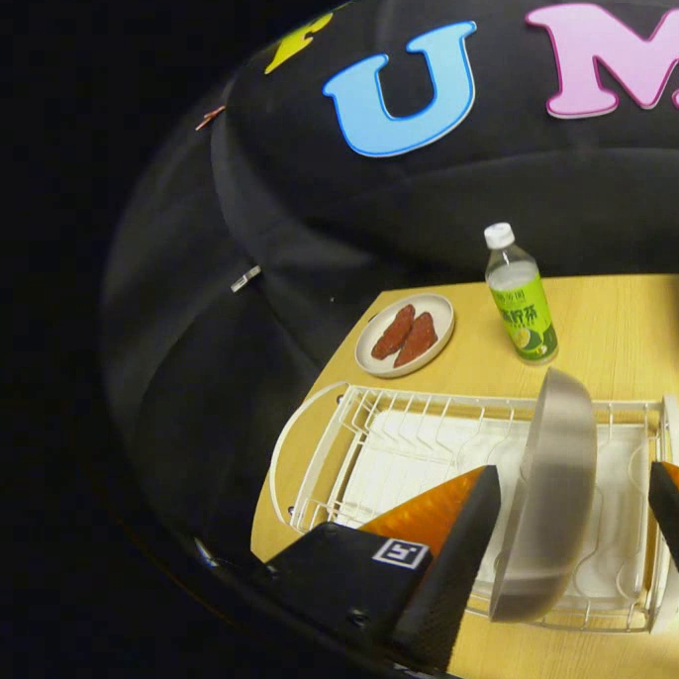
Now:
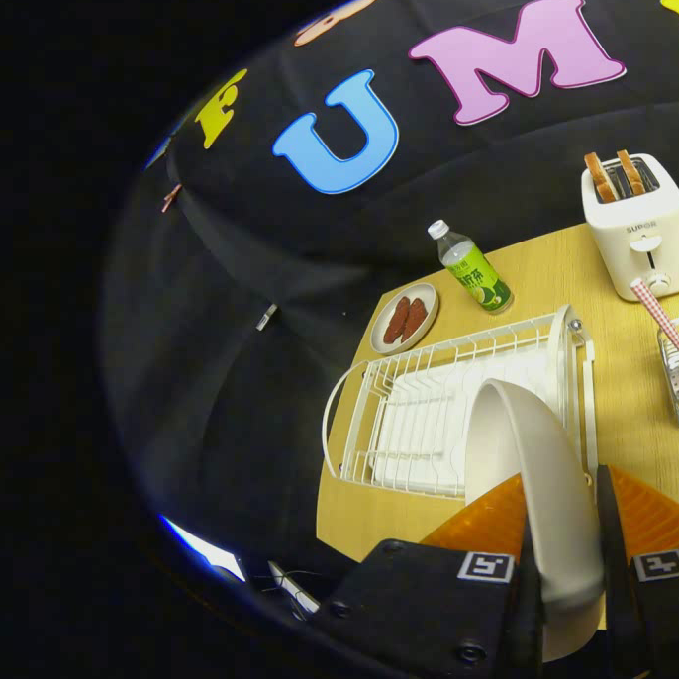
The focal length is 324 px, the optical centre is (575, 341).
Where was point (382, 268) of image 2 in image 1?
[389, 260]
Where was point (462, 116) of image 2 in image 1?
[557, 105]
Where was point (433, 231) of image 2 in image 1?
[491, 236]
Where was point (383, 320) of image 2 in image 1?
[377, 325]
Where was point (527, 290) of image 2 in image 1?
[576, 343]
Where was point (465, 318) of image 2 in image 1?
[487, 357]
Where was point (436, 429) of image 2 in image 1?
hidden
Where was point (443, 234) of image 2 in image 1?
[505, 245]
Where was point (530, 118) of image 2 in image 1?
[630, 131]
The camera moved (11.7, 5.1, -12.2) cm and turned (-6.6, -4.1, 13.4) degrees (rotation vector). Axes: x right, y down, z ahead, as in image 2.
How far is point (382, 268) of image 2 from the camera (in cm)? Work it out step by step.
Match in image 1: (389, 260)
Lens distortion: too large to triangulate
Estimated depth ~ 79.6 cm
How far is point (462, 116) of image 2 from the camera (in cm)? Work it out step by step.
Match in image 1: (557, 105)
Lens distortion: too large to triangulate
Estimated depth ~ 44.8 cm
